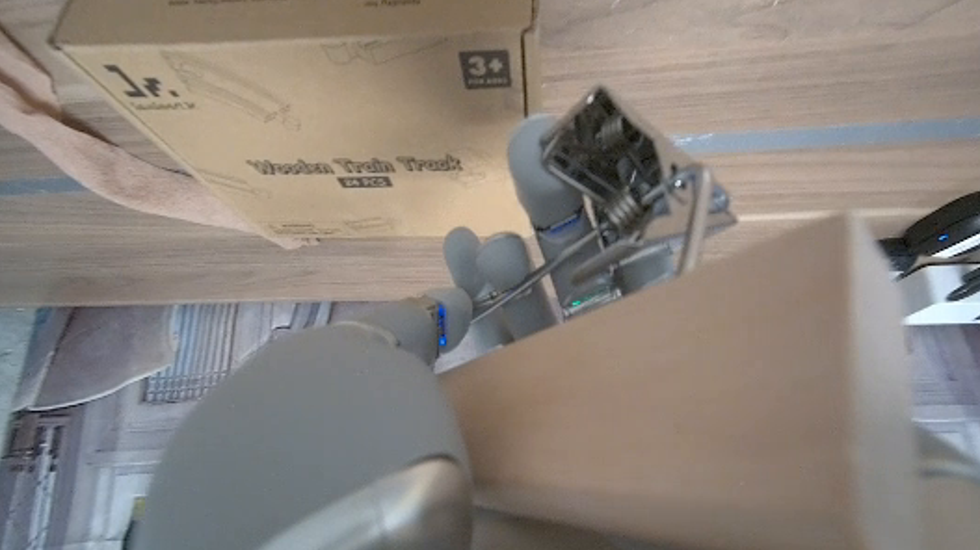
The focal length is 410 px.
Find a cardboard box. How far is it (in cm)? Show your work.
Position in the image: (335, 99)
Endpoints: (123, 113), (527, 113)
Size in the image = 527 - 123 = 404 px
True size ≈ 20.0 cm
Distance = focal length × true size / size in the image = 410 × 20.0 / 404 = 20.3 cm
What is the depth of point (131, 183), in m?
0.325
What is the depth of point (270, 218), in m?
0.285
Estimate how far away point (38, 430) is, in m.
0.597
